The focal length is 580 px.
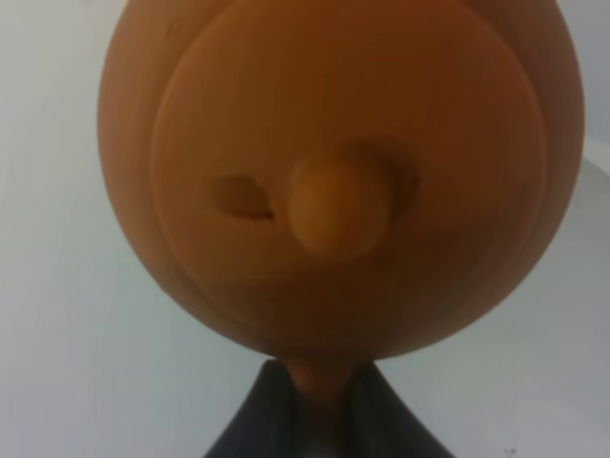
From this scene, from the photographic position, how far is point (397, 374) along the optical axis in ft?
0.761

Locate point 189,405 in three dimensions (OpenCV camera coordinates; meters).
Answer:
(-0.051, 0.073, 0.244)

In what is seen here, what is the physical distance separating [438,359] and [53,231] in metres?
0.161

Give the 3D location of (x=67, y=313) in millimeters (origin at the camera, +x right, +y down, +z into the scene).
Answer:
(-100, 33, 239)

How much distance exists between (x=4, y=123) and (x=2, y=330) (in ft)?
0.280

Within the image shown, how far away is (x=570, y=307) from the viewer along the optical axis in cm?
21.4

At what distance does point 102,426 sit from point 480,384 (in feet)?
0.520

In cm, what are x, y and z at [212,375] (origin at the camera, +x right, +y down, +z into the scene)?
(-4.1, 5.9, 24.0)

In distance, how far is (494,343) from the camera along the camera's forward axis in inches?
8.85

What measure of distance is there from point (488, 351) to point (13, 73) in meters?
0.211

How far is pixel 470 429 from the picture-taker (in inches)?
9.28

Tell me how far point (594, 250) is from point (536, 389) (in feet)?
0.199

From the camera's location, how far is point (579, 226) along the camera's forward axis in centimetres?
20.3

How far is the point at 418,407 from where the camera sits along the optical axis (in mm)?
236

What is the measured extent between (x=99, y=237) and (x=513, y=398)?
176 mm

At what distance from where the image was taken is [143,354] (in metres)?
0.240

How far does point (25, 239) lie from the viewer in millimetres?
234

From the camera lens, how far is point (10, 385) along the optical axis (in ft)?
0.815
